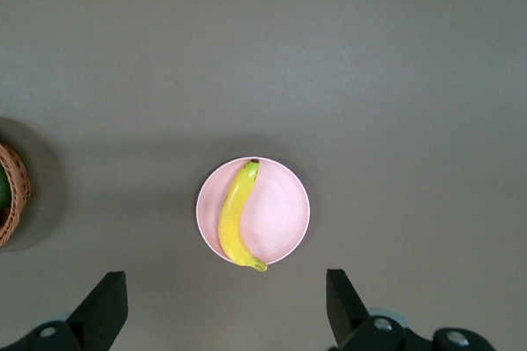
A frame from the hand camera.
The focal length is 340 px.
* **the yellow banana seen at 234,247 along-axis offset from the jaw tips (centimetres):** 39.6
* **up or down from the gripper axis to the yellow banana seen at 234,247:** down
